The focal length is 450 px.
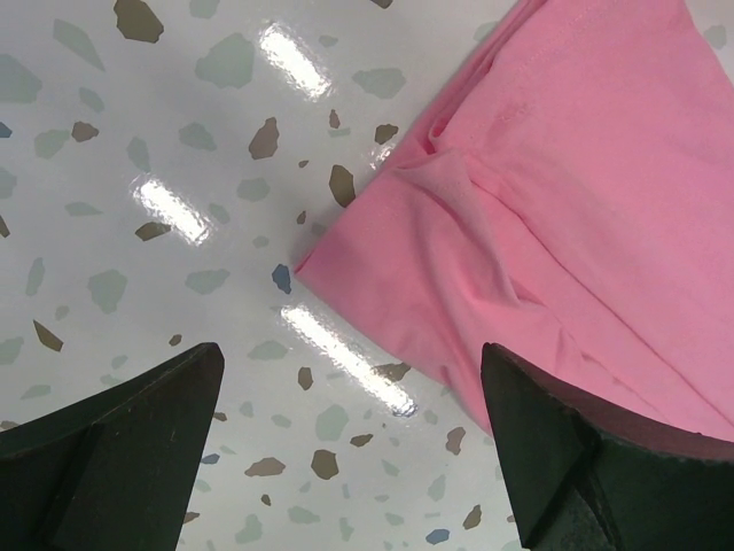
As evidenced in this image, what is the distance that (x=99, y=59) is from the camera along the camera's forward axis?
0.19 m

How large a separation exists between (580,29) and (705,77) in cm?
8.0

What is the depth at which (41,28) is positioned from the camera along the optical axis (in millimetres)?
186

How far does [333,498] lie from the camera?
0.27 m

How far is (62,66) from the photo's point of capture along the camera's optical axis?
0.19m

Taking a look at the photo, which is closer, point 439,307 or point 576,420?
point 576,420

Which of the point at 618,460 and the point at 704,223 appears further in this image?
the point at 704,223

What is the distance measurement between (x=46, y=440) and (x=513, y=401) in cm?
10.0

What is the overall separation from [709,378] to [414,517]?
213 mm

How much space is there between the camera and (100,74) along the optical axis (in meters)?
0.19

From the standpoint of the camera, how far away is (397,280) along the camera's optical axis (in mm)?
240

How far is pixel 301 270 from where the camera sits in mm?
230

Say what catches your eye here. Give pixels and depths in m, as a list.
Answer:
- shirt [459, 207]: 0.232 m

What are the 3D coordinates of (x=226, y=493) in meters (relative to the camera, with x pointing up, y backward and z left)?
(-0.124, -0.257, 0.086)

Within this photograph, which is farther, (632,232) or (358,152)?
(632,232)

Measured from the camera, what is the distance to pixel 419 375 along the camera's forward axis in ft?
0.84

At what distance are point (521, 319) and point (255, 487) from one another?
0.599 feet

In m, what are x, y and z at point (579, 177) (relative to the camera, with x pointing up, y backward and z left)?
(0.055, -0.240, -0.111)
